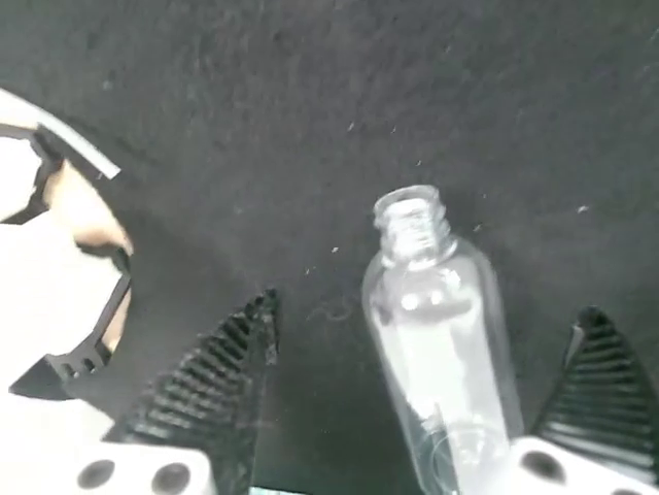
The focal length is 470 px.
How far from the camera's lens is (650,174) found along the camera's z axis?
0.136m

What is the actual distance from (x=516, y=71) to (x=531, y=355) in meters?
0.101

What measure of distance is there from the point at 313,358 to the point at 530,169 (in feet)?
0.366

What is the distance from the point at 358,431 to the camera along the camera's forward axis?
21.2 centimetres

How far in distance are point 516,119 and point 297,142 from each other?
67 mm

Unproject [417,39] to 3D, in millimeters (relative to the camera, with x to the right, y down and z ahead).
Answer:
(26, -57, 132)

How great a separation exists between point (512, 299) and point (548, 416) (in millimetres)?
86

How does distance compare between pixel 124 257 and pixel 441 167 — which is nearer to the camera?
pixel 441 167

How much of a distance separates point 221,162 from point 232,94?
0.079 feet

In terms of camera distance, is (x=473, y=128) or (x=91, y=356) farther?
(x=91, y=356)

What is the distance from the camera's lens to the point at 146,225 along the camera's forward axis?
0.182 meters

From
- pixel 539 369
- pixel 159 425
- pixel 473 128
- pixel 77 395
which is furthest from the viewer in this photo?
pixel 77 395

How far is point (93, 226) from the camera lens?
188 mm

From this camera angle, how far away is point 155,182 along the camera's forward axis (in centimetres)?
17.2

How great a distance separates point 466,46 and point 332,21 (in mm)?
39

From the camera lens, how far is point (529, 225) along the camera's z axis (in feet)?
0.494

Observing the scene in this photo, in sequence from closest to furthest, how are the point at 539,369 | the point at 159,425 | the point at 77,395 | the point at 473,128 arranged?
the point at 159,425 < the point at 473,128 < the point at 539,369 < the point at 77,395

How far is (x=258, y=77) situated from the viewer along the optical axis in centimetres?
14.6

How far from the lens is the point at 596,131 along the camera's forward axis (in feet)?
0.439

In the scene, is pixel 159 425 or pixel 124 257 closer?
pixel 159 425

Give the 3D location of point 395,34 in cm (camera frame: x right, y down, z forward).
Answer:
(2.0, -5.9, 13.2)

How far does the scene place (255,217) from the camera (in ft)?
0.559

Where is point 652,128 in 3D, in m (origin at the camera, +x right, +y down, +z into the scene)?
(0.092, -0.032, 0.130)
